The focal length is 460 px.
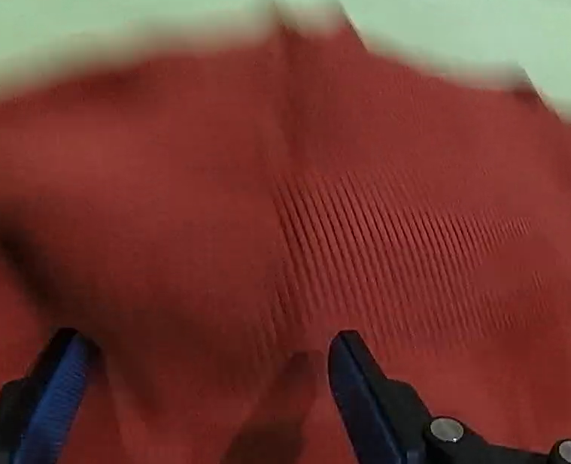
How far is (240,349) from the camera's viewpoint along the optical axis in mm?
138

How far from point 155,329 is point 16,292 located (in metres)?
0.046

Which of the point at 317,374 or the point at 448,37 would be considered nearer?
the point at 317,374

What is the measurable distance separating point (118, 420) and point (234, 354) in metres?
0.041

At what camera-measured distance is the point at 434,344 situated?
0.166m

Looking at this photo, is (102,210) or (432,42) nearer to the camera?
(102,210)

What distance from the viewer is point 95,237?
0.125 meters

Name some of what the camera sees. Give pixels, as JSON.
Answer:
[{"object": "rust-red knitted garment", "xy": [293, 201]}]

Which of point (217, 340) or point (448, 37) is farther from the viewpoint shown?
point (448, 37)

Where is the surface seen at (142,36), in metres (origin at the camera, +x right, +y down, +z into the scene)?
(-0.061, -0.086, 0.184)

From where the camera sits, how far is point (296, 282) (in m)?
0.144

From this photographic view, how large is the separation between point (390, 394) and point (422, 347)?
0.240ft

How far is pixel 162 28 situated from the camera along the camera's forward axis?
189mm

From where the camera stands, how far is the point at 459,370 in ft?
0.554

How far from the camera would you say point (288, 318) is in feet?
0.470

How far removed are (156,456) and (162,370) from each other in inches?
1.10

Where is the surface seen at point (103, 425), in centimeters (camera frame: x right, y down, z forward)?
(-5.2, 5.9, 12.3)

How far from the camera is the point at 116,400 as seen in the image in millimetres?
127
